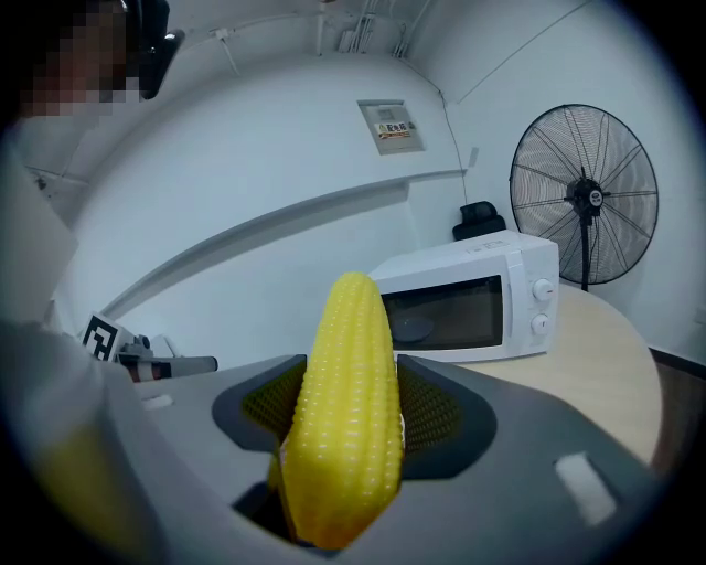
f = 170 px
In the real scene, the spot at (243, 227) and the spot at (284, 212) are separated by 31.7 centimeters, point to point.
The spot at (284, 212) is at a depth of 109.5 centimeters.
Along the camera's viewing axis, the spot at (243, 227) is 103.7 centimeters out.
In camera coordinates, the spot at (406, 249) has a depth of 134.7 centimeters.
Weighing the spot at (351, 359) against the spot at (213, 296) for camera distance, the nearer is the spot at (351, 359).
